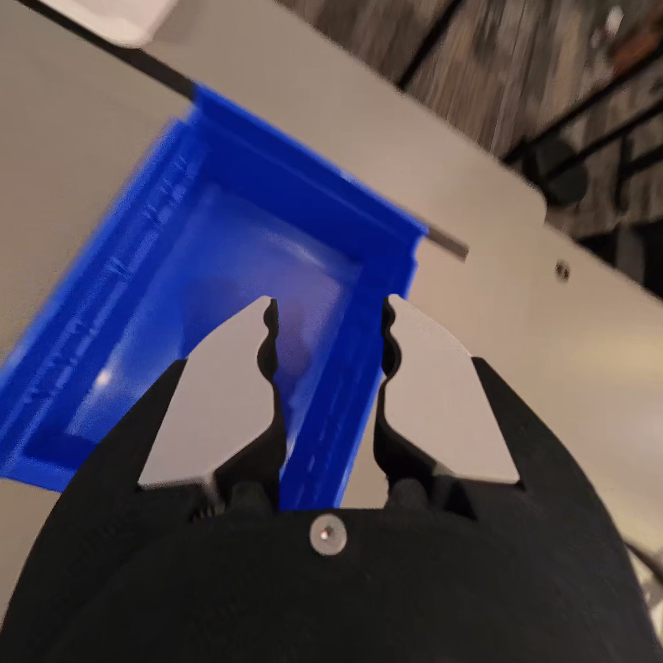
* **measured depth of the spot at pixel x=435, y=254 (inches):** 16.0
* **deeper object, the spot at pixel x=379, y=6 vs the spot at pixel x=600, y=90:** spot at pixel x=379, y=6
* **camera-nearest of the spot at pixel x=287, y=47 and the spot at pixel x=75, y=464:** spot at pixel x=75, y=464
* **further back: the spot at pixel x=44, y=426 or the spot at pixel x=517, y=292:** spot at pixel x=517, y=292
